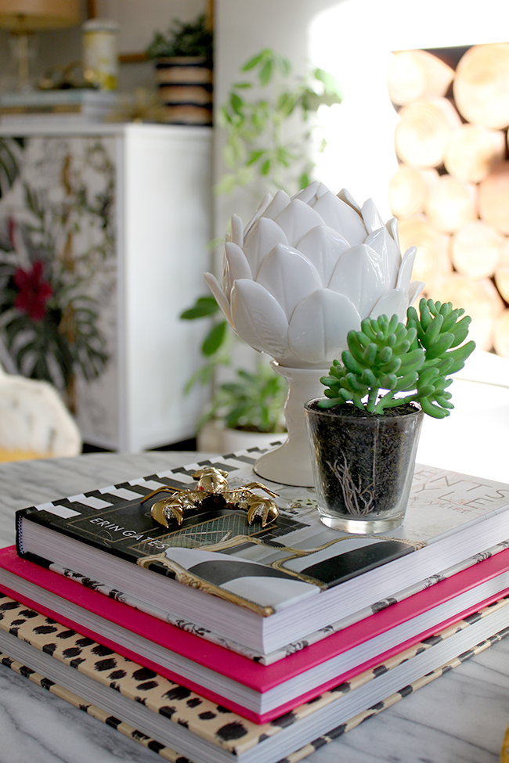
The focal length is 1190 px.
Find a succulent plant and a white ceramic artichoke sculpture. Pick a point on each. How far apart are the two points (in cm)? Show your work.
Succulent plant: pixel (401, 361), depth ≈ 76.4 cm
White ceramic artichoke sculpture: pixel (308, 295), depth ≈ 85.2 cm
Gap across the image ≈ 7.4 cm
Depth gap = 85.2 - 76.4 = 8.8 cm
Straight-line distance = sqrt(gap across the image^2 + depth gap^2) = sqrt(7.4^2 + 8.8^2) = 11.5 cm
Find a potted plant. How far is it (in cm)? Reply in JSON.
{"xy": [252, 164], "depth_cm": 234.5}
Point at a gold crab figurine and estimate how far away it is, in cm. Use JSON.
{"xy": [218, 493], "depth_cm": 82.8}
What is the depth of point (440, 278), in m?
1.858
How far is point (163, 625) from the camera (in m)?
0.741
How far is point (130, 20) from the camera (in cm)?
299.0
